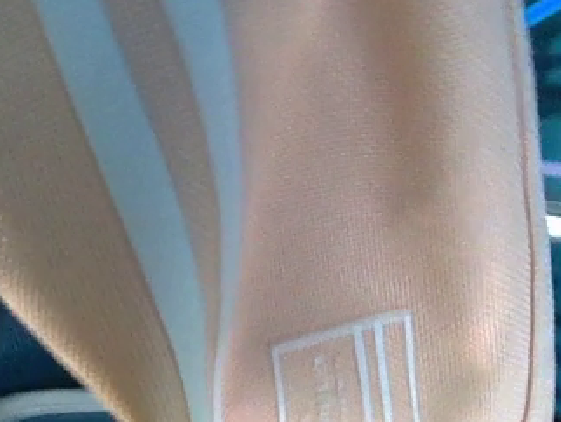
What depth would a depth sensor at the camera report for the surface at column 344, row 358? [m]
0.122 meters
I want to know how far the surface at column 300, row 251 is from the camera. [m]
0.122 meters
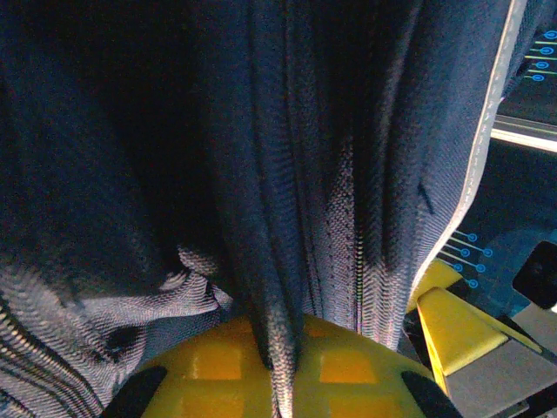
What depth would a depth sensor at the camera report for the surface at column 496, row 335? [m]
0.160 meters
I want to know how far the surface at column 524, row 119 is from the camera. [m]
0.721 meters
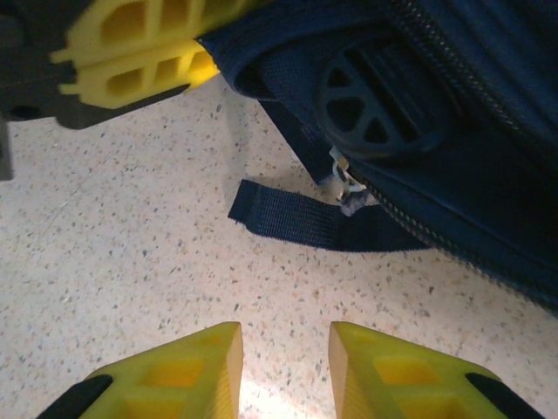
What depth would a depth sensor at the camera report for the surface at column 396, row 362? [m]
0.071 meters
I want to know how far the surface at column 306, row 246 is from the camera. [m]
0.188 meters
